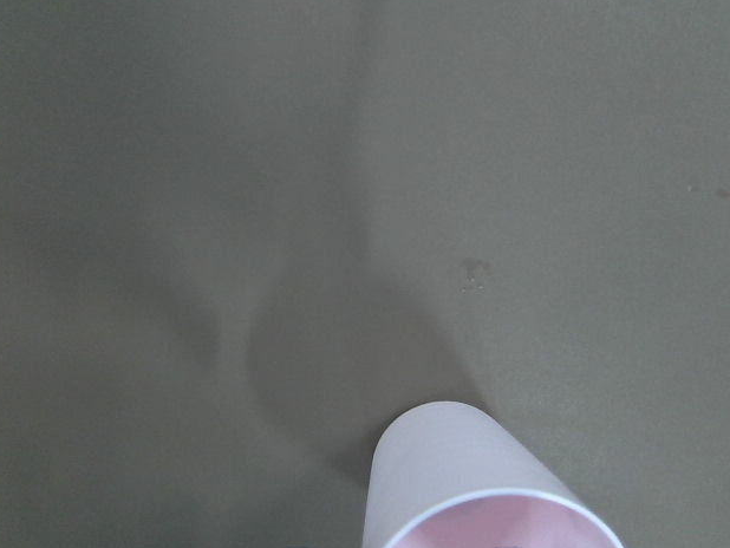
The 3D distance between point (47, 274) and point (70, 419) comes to 2 in.
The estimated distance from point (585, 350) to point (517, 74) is 4 in.
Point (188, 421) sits 9 in from the camera.
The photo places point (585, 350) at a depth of 9 in.
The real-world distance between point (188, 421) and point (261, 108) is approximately 5 in.
